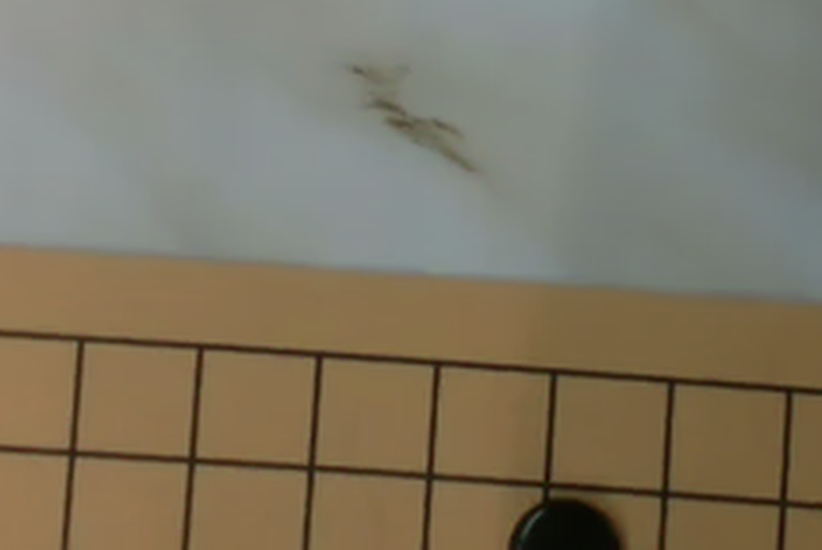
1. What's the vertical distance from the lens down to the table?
31.9 centimetres.
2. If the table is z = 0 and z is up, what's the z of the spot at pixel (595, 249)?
0.0 centimetres.
